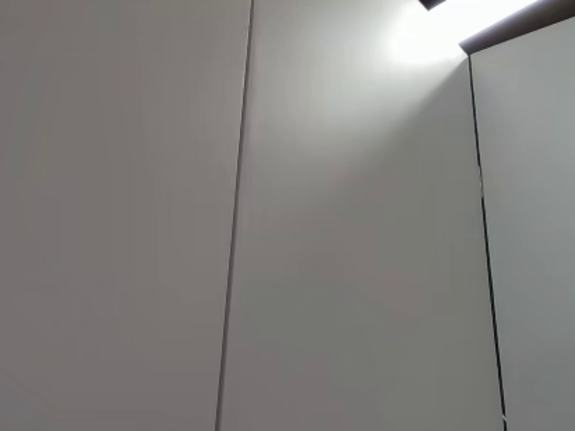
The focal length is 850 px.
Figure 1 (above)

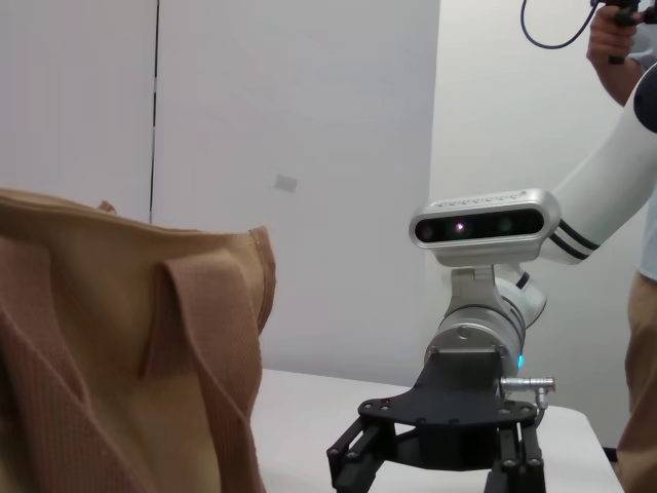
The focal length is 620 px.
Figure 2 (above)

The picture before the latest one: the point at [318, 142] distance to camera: 30 inches
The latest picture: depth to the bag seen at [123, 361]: 12 inches
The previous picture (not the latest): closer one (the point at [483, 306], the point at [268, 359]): the point at [268, 359]
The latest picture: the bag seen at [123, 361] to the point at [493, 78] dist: 67 inches
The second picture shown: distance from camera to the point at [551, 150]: 70 inches
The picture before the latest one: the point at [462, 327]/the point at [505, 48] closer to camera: the point at [462, 327]
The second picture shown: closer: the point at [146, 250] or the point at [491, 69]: the point at [146, 250]
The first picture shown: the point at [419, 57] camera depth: 40 inches
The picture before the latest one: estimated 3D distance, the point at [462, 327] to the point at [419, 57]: 13 inches
